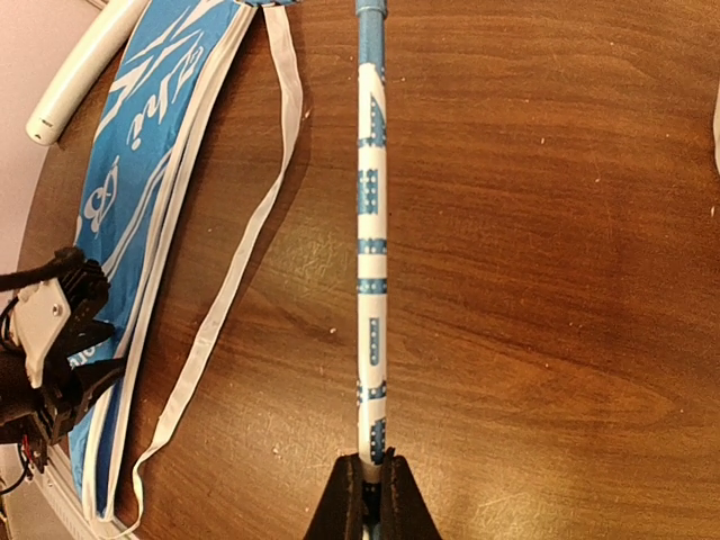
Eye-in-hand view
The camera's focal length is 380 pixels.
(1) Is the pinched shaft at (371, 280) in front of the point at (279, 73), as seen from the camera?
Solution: yes
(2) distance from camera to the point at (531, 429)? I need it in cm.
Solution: about 17.0 cm
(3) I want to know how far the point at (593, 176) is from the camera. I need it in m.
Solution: about 0.176 m
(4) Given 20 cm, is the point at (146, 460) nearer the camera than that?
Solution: no
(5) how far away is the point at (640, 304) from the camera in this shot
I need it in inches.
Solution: about 6.2 in
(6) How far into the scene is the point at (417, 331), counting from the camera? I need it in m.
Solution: about 0.202 m
